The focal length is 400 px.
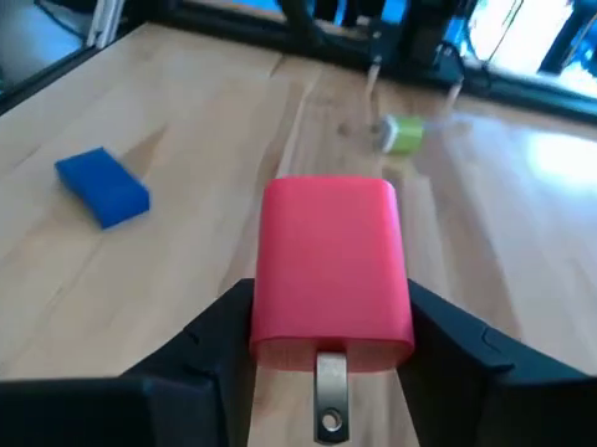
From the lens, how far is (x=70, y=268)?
223mm

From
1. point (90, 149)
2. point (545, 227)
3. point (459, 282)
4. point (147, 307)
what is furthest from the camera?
point (545, 227)

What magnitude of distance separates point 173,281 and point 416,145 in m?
0.26

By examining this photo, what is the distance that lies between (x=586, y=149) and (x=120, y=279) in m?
0.52

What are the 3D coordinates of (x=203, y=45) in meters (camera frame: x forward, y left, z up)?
(0.500, 0.119, 0.223)

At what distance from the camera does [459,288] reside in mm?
268

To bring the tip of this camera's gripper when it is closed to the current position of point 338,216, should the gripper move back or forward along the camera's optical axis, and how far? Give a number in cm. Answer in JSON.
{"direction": "back", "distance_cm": 2.5}

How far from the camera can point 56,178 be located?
27.6cm

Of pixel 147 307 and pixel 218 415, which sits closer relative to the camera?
pixel 218 415

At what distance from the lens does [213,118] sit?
1.223 feet

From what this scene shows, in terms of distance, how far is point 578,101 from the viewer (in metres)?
0.55

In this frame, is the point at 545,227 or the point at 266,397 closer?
the point at 266,397

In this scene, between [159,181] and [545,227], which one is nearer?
[159,181]

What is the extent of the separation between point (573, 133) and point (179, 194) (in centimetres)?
48.7

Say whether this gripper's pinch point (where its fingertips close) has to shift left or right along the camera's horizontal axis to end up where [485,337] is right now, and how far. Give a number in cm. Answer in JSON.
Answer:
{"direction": "right", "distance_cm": 2.5}

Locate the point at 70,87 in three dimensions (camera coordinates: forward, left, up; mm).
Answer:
(367, 212, 126)

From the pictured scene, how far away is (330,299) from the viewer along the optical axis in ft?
0.25

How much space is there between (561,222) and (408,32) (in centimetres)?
30.3

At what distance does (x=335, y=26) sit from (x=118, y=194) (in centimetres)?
46.3

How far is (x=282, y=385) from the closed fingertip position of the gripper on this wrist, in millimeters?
106

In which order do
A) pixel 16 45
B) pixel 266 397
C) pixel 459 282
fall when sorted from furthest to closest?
pixel 16 45 → pixel 459 282 → pixel 266 397

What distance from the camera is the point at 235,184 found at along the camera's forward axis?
307 mm

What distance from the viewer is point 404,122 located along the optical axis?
0.37 metres

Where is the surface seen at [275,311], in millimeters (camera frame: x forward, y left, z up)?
(74, 4, -16)

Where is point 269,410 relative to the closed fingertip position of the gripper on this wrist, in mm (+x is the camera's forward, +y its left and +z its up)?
(76, 22, -68)

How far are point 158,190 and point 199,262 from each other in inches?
2.94

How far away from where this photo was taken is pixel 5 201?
251mm
